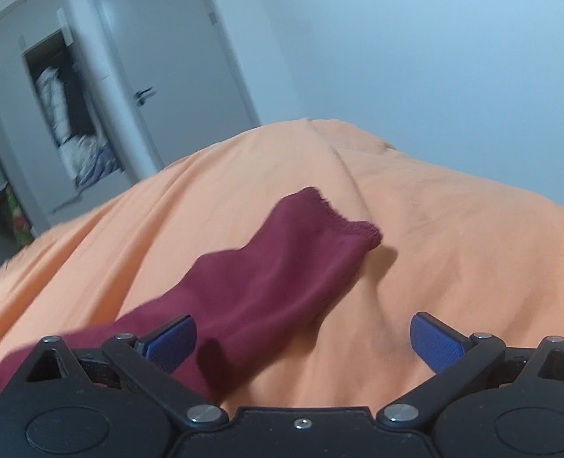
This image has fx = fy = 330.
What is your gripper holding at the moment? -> My gripper isn't holding anything; its jaws are open.
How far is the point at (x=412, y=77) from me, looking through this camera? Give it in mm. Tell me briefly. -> 1289mm, roughly.
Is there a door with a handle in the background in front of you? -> Yes, there is
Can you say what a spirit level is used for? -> A spirit level is used to check whether a surface is perfectly horizontal or vertical.
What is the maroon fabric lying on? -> The orange cloth
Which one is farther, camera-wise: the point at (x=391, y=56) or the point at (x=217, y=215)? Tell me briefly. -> The point at (x=391, y=56) is more distant.
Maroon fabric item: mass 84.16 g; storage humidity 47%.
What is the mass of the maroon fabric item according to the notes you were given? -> 84.16 g
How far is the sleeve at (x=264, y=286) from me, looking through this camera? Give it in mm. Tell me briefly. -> It's 173mm away.
